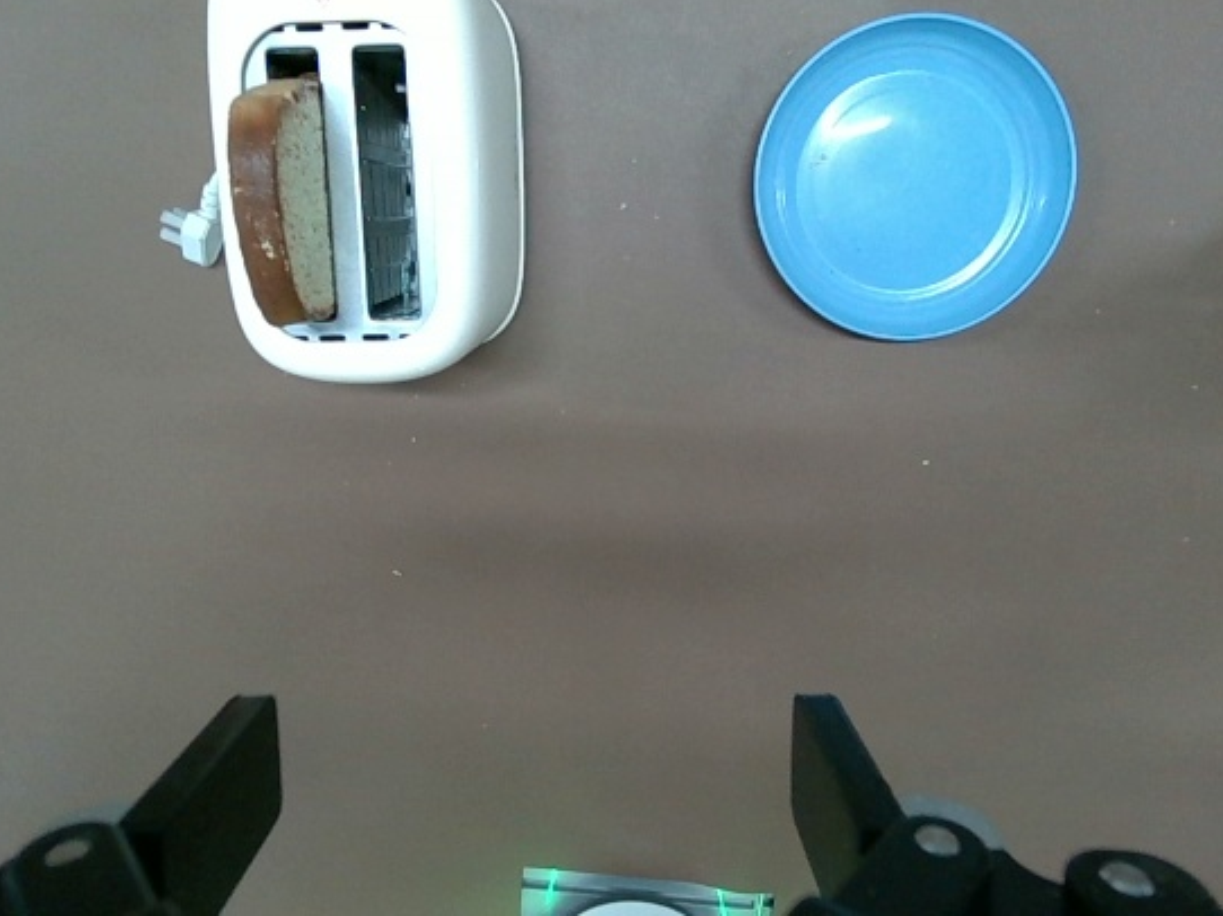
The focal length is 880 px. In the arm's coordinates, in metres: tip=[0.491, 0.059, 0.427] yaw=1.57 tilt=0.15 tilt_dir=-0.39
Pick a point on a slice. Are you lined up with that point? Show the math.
Slice: pixel (278, 120)
Where the gripper would land: (614, 332)
Gap right in the image ≈ -0.127 m
Gap up in the image ≈ 0.126 m
Image right, in the arm's axes = (cos(yaw), sin(yaw)) = (cos(1.57), sin(1.57)) = (0.001, 1.000)
Image up, in the arm's axes = (-sin(yaw), cos(yaw)) = (-1.000, 0.001)
Move = gap right × image right + gap up × image up = -0.127 × (0.001, 1.000) + 0.126 × (-1.000, 0.001) = (-0.126, -0.127) m
Target = tip + move = (0.491, 0.059) + (-0.126, -0.127) = (0.365, -0.068) m
Length of the move = √((-0.126)² + (-0.127)²) = 0.179 m
Lined up (within 0.02 m)? 0.179 ≥ 0.02, so no
